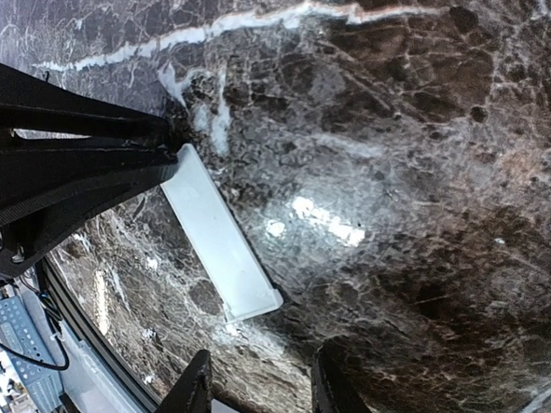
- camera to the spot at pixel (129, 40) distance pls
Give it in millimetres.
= 111
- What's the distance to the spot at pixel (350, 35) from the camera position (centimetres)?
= 6.7
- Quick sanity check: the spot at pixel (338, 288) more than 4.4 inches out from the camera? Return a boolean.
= False
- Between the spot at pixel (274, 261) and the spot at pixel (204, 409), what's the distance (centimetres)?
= 5.0
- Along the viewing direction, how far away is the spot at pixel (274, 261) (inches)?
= 3.8
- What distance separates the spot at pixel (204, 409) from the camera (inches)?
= 3.1
